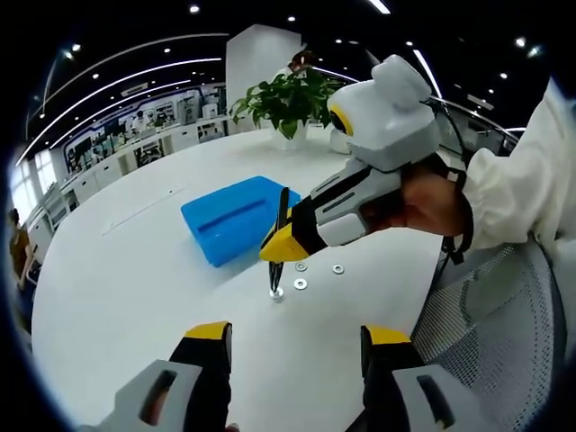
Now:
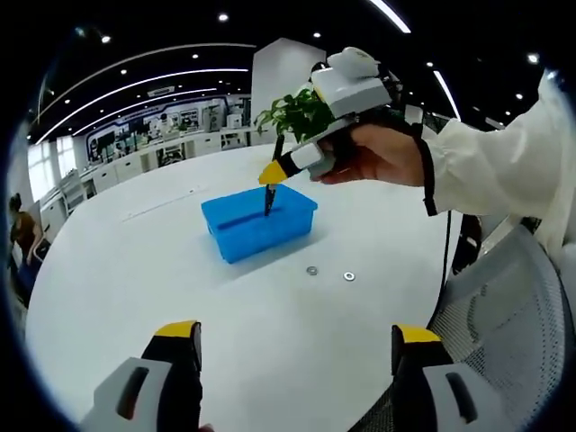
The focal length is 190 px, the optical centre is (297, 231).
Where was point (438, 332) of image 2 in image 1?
[430, 316]
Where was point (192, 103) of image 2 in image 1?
[166, 98]
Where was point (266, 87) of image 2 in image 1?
[241, 74]
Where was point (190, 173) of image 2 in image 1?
[168, 172]
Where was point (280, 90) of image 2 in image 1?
[254, 76]
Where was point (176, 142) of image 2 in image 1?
[153, 139]
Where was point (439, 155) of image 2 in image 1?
moved
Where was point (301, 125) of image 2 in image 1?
[277, 111]
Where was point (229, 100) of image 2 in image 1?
[203, 90]
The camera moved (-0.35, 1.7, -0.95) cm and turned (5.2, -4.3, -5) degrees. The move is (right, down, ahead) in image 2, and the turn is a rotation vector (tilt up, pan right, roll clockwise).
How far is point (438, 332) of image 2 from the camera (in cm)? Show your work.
Same point in image 1: (430, 316)
Lens distortion: too large to triangulate
Estimated depth: about 17.0 cm
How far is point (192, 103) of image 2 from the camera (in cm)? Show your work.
Same point in image 1: (166, 98)
Lens distortion: too large to triangulate
Estimated depth: about 362.9 cm
